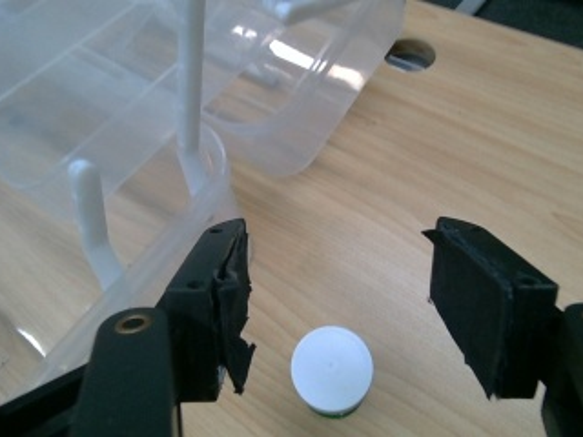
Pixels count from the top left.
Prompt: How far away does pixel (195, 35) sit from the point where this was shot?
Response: Approx. 15.2cm.

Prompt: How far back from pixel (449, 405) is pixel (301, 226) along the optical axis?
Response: Approx. 7.0cm.

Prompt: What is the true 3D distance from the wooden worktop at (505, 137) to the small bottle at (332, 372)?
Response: Approx. 24.6cm.

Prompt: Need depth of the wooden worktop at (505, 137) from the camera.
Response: Approx. 31.7cm.

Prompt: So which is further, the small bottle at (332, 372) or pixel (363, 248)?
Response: Pixel (363, 248).

